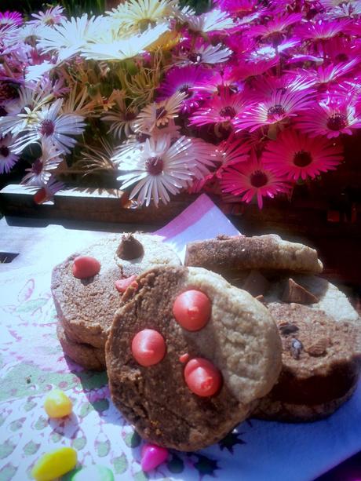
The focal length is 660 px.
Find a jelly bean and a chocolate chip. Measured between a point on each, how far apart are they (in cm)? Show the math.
Jelly bean: pixel (54, 464), depth ≈ 21.3 cm
Chocolate chip: pixel (297, 293), depth ≈ 23.2 cm
Difference in the image plane ≈ 9.8 cm
Depth difference = 23.2 − 21.3 = 1.9 cm
Distance = √(difference in the image plane² + depth difference²) = √(9.8² + 1.9²) = 10.0 cm
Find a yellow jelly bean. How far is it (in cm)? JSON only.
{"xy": [57, 404], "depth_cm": 23.0}
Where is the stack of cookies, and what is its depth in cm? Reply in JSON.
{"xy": [100, 290], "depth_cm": 25.0}
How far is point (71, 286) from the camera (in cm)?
25.5
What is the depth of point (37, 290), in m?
0.293
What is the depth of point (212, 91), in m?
0.307
